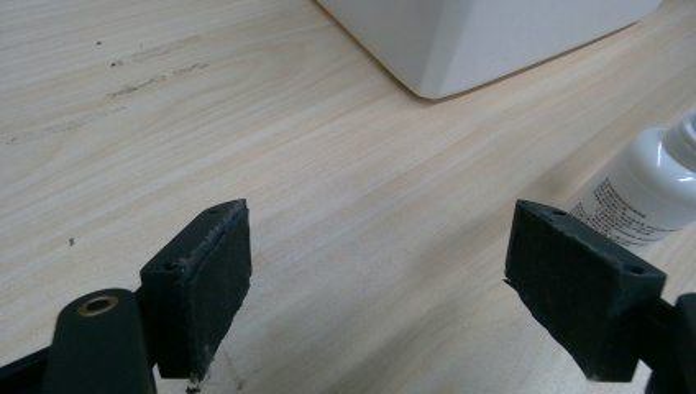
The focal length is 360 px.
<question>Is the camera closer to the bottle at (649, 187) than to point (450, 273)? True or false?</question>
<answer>True.</answer>
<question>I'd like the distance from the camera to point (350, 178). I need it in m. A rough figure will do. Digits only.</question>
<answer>0.16</answer>
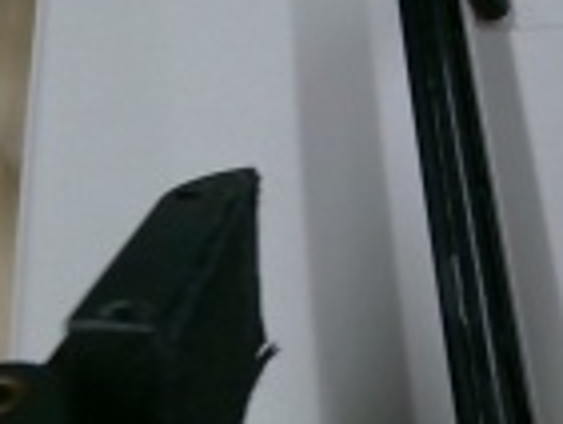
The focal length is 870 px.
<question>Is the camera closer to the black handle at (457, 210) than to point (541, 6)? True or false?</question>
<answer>True.</answer>
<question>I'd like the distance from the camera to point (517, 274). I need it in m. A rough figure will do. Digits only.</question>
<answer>0.14</answer>
